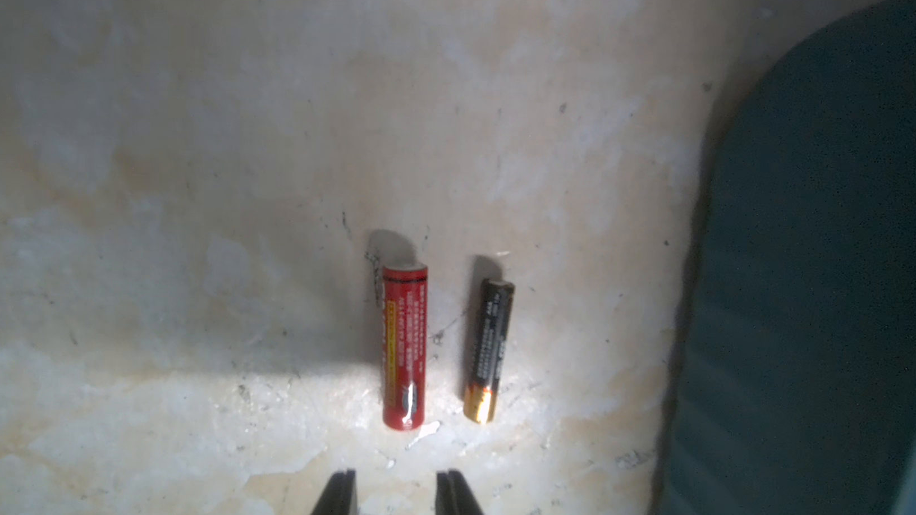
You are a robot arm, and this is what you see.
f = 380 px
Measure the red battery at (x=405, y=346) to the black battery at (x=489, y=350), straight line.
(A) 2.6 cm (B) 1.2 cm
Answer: A
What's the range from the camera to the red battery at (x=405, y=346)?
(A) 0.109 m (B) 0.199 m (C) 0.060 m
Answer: A
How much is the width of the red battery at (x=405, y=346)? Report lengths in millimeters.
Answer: 12 mm
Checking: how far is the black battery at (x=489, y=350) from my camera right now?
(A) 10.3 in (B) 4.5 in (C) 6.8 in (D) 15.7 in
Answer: B
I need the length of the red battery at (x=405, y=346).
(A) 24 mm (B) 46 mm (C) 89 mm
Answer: B
